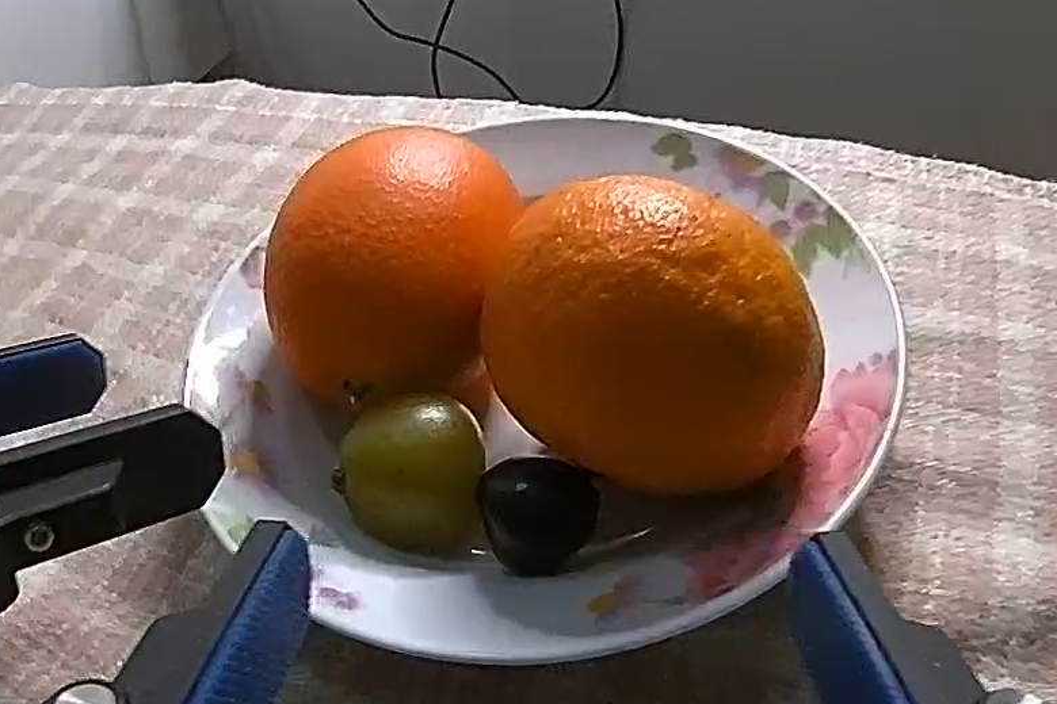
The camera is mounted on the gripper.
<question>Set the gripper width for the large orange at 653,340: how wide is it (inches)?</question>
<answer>about 2.6 in</answer>
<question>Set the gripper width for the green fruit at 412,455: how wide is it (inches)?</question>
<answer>about 1.2 in</answer>
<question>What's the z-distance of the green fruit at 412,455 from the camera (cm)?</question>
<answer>about 17.3 cm</answer>
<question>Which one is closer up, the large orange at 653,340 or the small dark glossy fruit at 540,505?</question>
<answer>the large orange</answer>
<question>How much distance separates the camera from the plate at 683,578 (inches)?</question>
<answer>about 6.0 in</answer>
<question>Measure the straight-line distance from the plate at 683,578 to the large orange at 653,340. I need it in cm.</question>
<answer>about 4.7 cm</answer>
